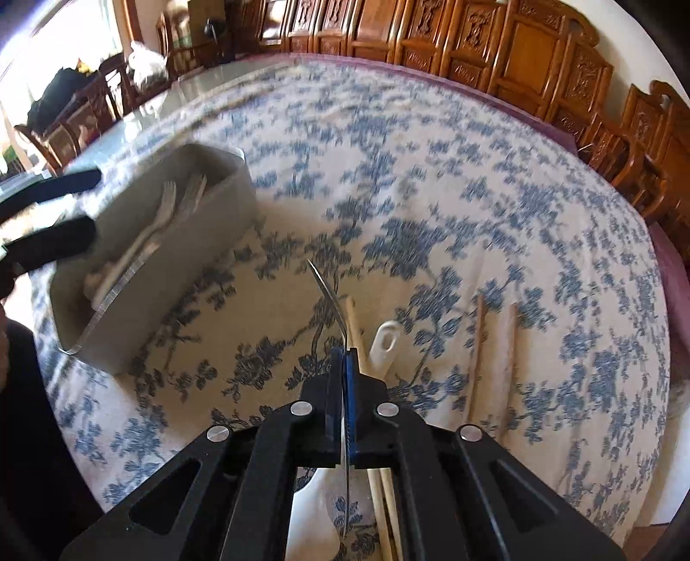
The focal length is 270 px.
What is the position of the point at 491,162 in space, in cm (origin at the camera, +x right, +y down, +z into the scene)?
(18.9, -16.5, 27.2)

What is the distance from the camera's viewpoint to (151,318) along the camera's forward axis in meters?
0.16

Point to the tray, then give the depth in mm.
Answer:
[172,276], 162 mm

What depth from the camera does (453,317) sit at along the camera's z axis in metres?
0.17

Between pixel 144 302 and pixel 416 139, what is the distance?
336 millimetres

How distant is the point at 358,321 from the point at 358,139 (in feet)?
0.76

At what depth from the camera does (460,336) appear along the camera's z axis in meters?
0.17

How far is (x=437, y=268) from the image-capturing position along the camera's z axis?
193 mm

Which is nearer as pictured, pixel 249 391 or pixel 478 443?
pixel 478 443

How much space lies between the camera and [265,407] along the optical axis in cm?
14.6

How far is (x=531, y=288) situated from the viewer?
18.5 centimetres

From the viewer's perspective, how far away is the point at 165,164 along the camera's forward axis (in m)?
0.20

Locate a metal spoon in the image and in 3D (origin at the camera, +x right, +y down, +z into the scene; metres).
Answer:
(329,294), at (-0.009, 0.002, 0.183)

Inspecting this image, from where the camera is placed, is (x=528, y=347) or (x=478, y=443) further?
(x=528, y=347)

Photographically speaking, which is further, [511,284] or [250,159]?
[250,159]

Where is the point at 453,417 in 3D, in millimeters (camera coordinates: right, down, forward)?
(68, 78, 141)

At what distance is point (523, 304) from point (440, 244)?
0.09 metres

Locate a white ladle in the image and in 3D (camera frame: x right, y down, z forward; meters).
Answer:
(383,345), at (0.024, 0.033, 0.158)

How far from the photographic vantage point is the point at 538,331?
0.17 meters

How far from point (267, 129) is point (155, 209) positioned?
182 millimetres
